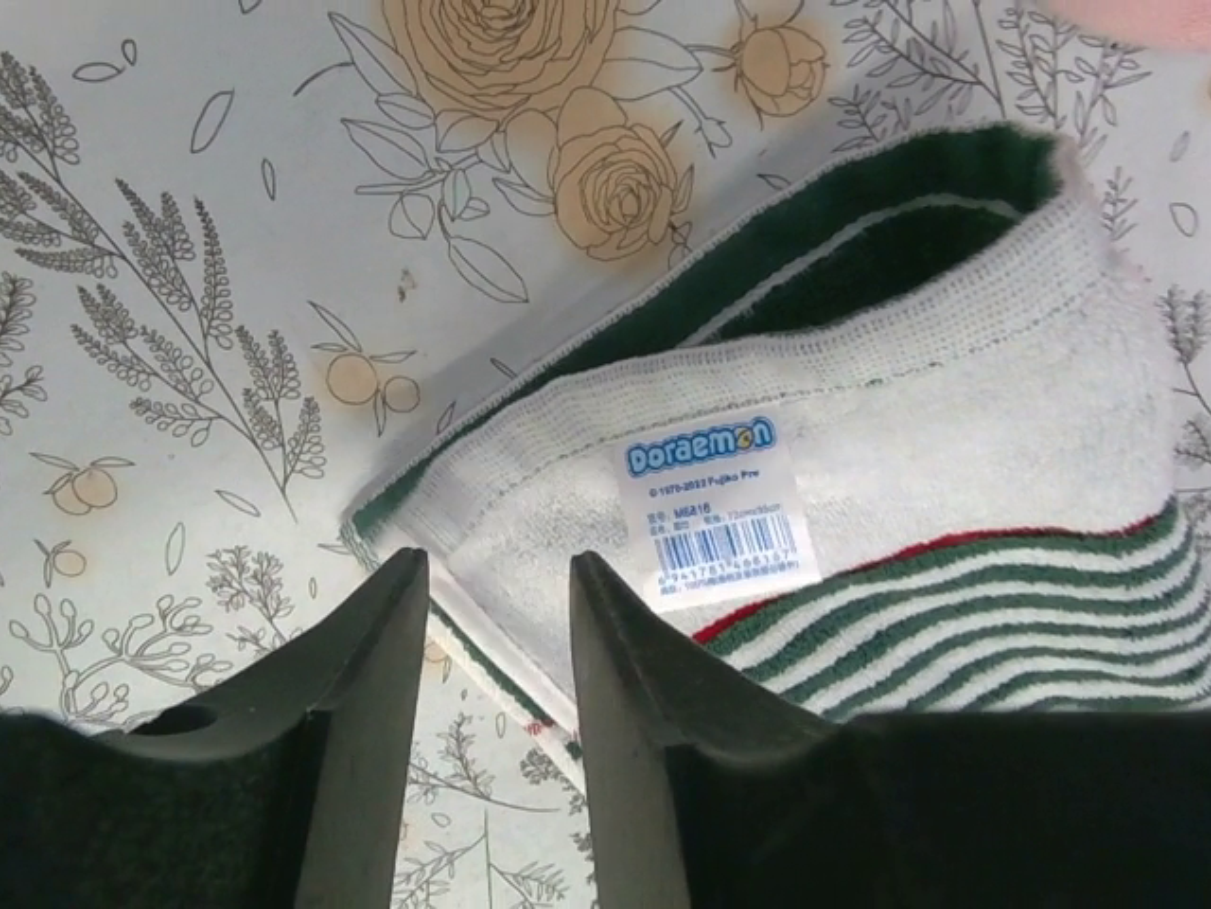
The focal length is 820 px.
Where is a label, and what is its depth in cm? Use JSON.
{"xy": [710, 500], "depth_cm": 16.5}
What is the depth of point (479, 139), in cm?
15.6
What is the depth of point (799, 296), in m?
0.174
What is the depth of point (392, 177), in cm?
15.7
